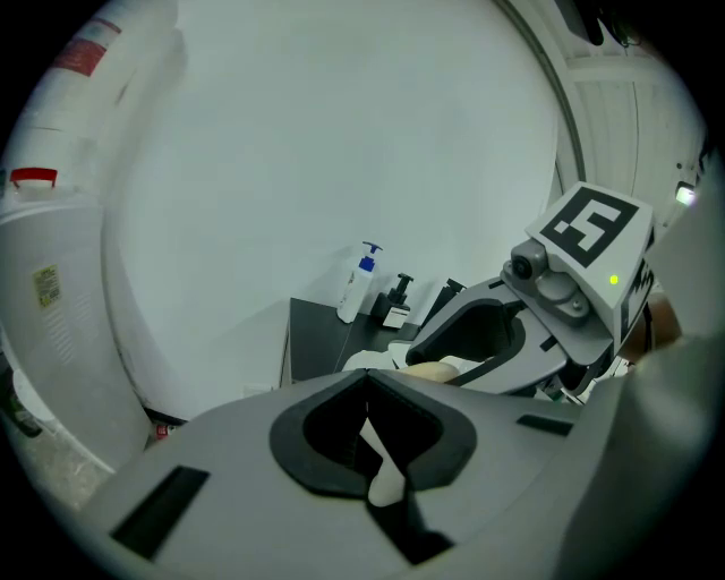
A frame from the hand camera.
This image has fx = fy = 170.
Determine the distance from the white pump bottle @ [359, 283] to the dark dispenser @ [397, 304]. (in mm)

118 millimeters

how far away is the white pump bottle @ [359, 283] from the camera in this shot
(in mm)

329 millimeters

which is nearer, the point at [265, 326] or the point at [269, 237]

the point at [269, 237]

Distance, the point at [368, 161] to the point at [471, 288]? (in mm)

320 millimeters

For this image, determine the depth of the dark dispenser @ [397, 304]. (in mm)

396 millimeters

